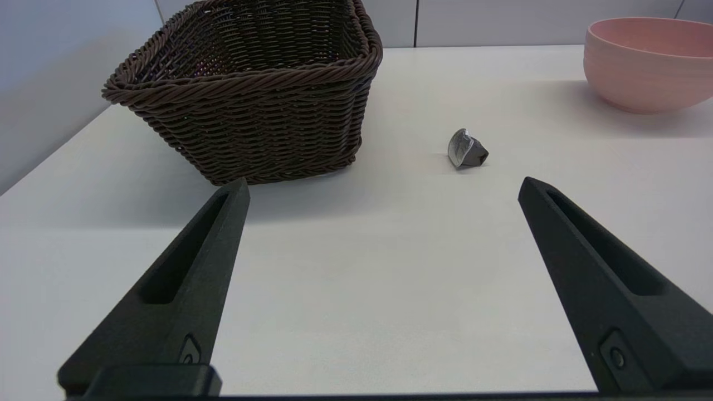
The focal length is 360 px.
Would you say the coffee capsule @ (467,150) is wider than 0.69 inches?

yes

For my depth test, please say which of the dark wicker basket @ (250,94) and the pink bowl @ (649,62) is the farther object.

The pink bowl is the more distant one.

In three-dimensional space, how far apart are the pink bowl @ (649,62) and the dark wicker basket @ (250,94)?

14 inches

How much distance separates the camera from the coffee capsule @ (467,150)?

The camera is 12 inches from the coffee capsule @ (467,150).

